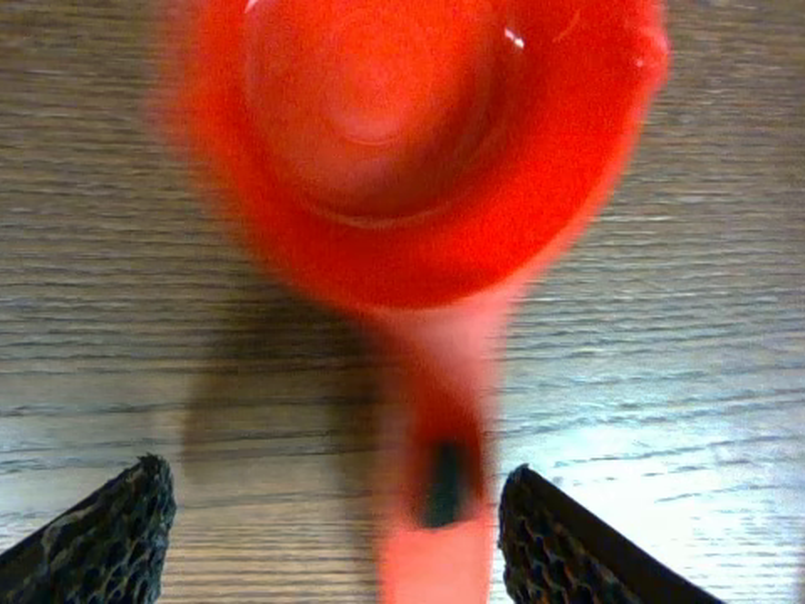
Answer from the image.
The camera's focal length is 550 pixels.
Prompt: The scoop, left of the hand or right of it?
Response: right

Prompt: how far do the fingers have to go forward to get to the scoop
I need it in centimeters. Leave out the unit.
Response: 2.7

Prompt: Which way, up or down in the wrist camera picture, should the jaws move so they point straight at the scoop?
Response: up

